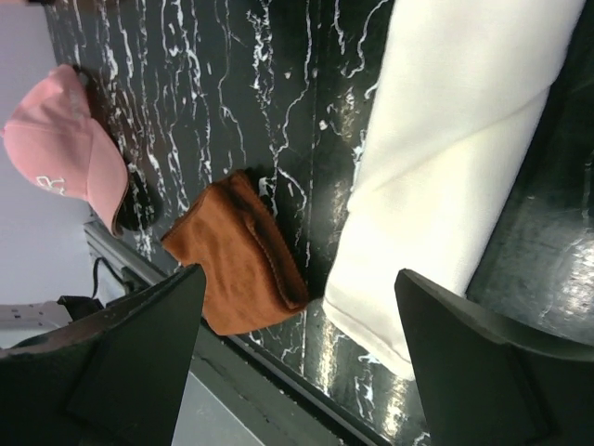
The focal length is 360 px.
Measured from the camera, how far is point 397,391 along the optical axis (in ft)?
0.951

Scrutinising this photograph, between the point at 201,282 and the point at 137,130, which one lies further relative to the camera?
the point at 137,130

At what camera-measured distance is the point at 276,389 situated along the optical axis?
0.419 metres

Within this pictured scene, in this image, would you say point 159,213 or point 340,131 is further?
point 159,213

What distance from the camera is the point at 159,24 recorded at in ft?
1.212

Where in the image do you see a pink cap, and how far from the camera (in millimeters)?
(57,150), 518 millimeters

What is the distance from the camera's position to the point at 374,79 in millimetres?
225

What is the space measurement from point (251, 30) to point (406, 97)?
16.0 cm

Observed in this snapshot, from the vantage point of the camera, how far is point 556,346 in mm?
71

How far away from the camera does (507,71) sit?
6.04 inches

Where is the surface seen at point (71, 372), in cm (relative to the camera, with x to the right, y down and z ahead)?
(-4.1, 2.6, 6.4)

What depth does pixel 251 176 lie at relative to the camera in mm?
338

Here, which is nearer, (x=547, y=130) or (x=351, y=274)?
(x=547, y=130)

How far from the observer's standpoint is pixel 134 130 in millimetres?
483

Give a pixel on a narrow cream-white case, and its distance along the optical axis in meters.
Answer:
[445, 158], 0.185 meters

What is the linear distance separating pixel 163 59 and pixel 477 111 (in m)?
0.338

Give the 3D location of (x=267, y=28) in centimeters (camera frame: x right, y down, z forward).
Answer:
(-2.5, -14.9, 27.2)

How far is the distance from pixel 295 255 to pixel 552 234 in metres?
0.197

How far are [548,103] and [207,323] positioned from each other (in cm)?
45.5

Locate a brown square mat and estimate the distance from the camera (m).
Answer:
(237, 261), 0.356 m
